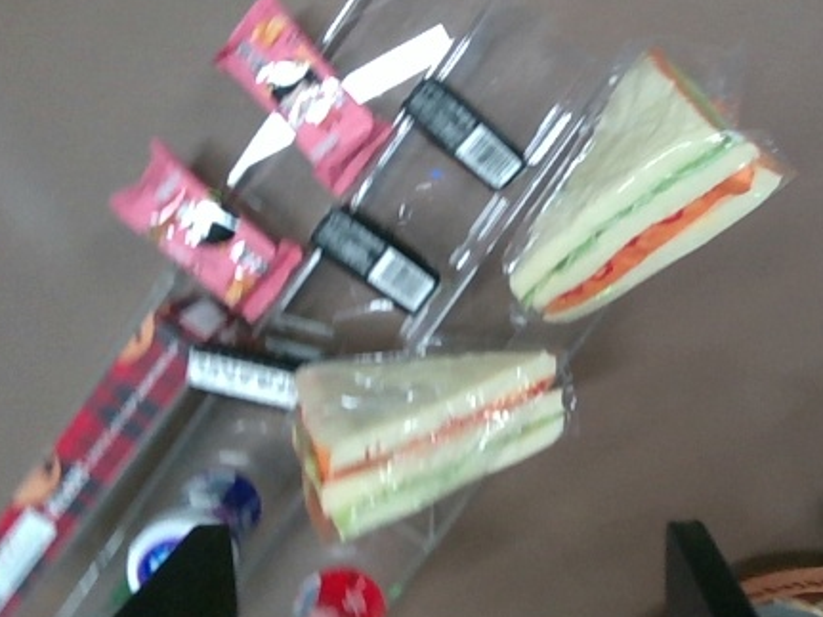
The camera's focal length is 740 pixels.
Prompt: If an object at the centre and the sandwich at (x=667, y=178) were listed from right to left, would the sandwich be listed before or after the centre object? Format: JSON
Response: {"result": "before"}

Prompt: For the pink snack packet at (x=275, y=63) to switch to the other side of the gripper, must it move right or left in the camera's view? Format: JSON
Response: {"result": "right"}

Prompt: If the pink snack packet at (x=275, y=63) were stacked directly on top of the sandwich, which way would the pink snack packet at (x=275, y=63) have to shift sideways in the image: right or left? Format: JSON
Response: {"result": "right"}

Prompt: If the pink snack packet at (x=275, y=63) were put where the sandwich is and the sandwich where the pink snack packet at (x=275, y=63) is, would the sandwich be moving away from the camera? Format: JSON
Response: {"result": "yes"}

